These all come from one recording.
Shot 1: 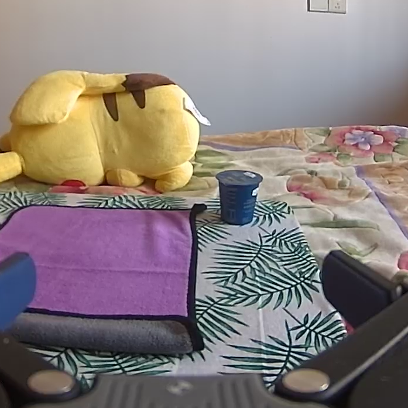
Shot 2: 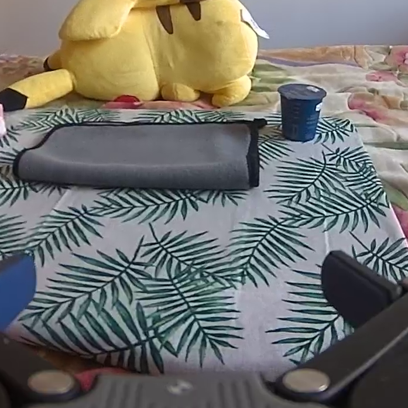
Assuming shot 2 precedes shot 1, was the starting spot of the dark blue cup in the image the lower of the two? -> No.
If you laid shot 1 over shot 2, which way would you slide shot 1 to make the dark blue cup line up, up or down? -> Up.
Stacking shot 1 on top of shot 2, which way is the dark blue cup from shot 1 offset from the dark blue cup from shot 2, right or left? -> Left.
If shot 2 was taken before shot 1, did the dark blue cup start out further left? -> No.
